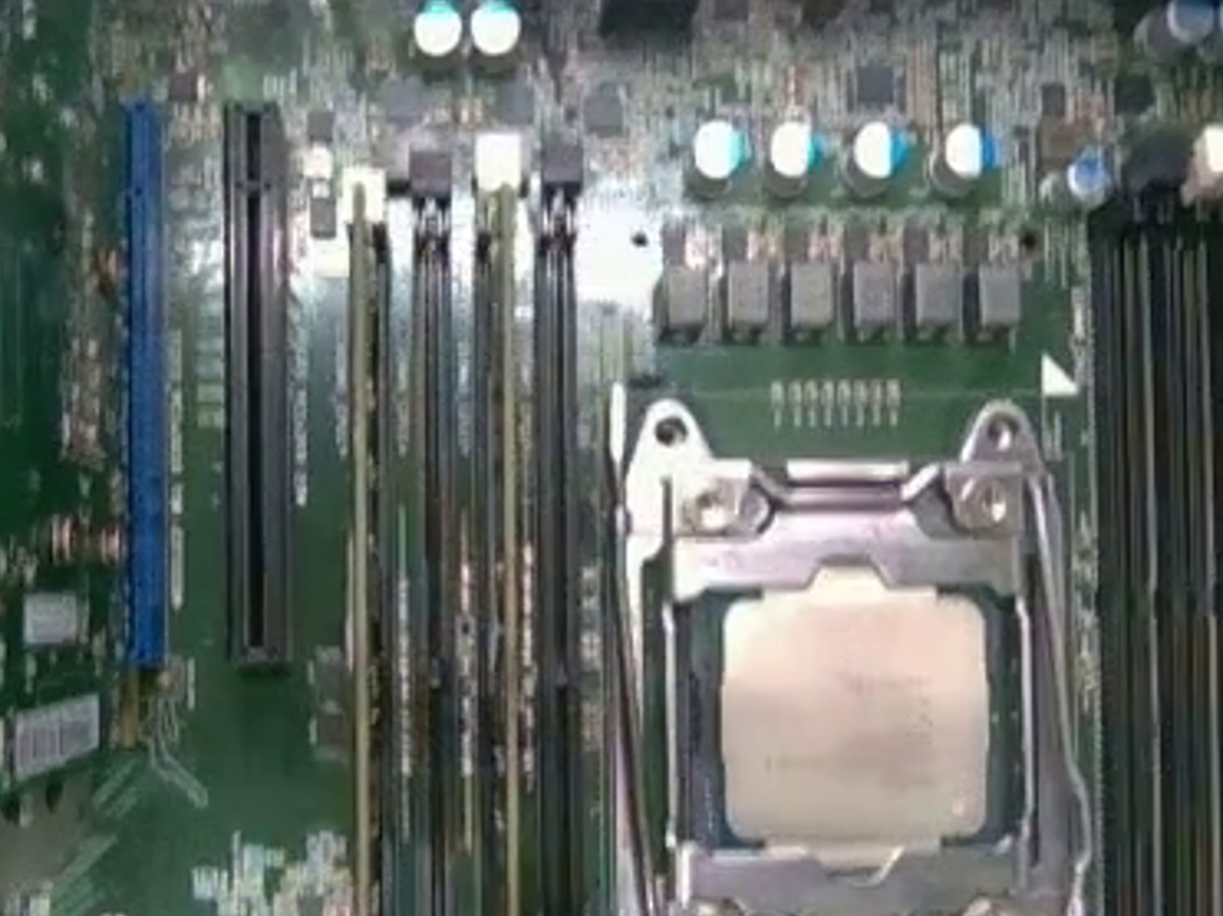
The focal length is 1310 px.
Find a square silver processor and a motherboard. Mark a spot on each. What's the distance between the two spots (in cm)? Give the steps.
Square silver processor: at (848, 795), depth ≈ 21.0 cm
Motherboard: at (262, 486), depth ≈ 21.3 cm
Difference in the image plane ≈ 10.7 cm
Depth difference = 21.3 − 21.0 = 0.3 cm
Distance = √(difference in the image plane² + depth difference²) = √(10.7² + 0.3²) = 10.7 cm
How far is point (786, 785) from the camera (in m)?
0.210
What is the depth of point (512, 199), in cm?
19.9
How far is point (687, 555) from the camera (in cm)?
21.2
